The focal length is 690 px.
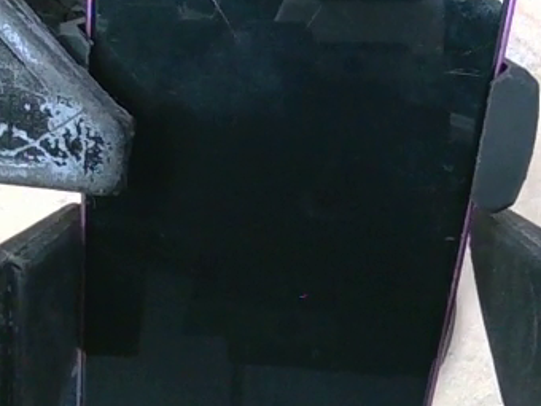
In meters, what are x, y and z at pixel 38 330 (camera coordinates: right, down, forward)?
(-0.039, 0.021, 0.119)

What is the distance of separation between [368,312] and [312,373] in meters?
0.02

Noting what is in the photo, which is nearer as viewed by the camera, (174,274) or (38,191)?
(174,274)

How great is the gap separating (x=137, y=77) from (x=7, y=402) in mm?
55

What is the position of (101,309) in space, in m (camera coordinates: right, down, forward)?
(-0.032, 0.020, 0.135)

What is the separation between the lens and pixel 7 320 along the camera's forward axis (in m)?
0.11

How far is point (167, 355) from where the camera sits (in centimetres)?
13.7

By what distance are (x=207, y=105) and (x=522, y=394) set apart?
0.240 ft

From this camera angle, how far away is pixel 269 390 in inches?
5.44

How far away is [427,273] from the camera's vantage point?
0.13 meters

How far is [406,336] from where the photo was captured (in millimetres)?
131

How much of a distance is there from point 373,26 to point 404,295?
49mm

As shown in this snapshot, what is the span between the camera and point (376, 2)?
0.11 m

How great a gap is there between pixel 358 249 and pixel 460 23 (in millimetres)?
43

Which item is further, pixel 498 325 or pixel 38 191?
pixel 38 191

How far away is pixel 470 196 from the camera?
0.399 feet

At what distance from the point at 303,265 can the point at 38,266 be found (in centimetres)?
4.6

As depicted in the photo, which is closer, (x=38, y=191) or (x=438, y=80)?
(x=438, y=80)

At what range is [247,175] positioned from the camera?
0.12 metres

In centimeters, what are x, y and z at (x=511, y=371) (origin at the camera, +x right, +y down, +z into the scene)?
(4.3, 3.0, 12.6)

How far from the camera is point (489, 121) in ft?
0.38
